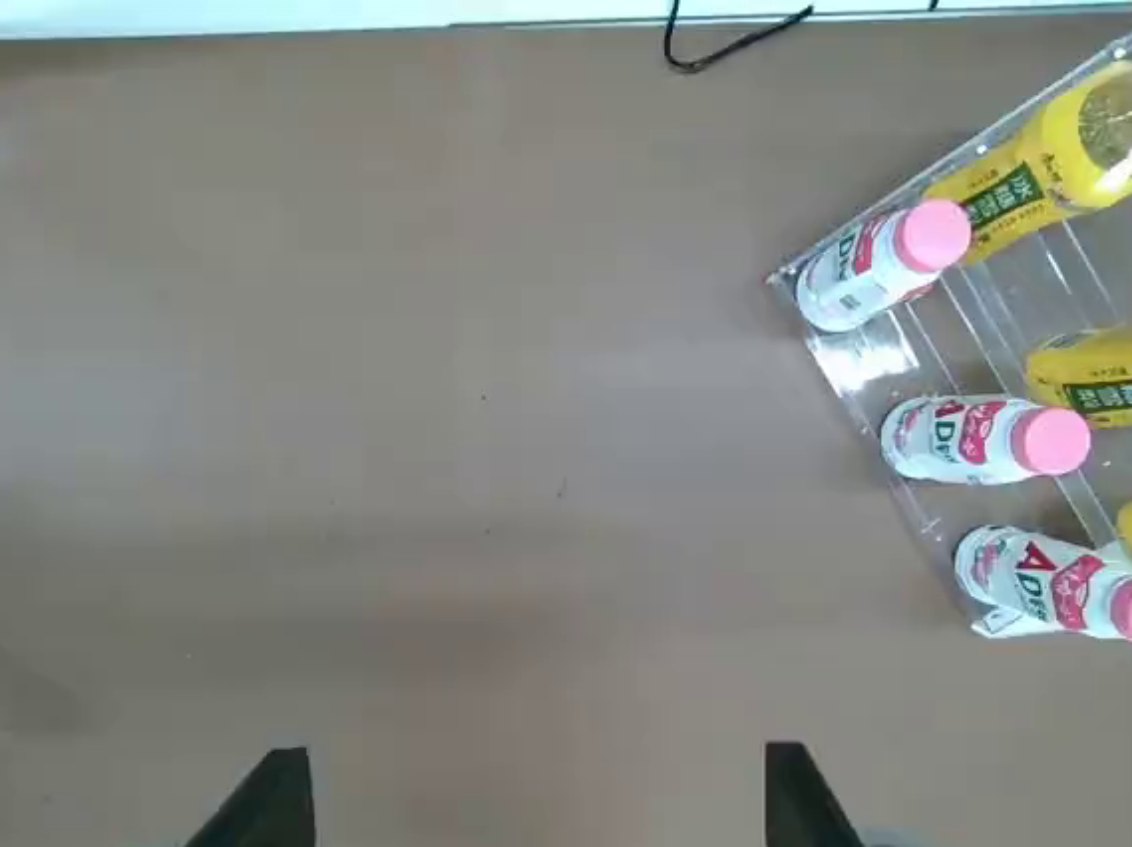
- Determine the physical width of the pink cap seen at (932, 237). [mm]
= 41
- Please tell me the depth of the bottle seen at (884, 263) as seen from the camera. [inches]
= 18.4
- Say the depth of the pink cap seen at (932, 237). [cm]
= 43.7
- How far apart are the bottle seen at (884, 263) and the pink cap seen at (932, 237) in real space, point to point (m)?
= 0.034
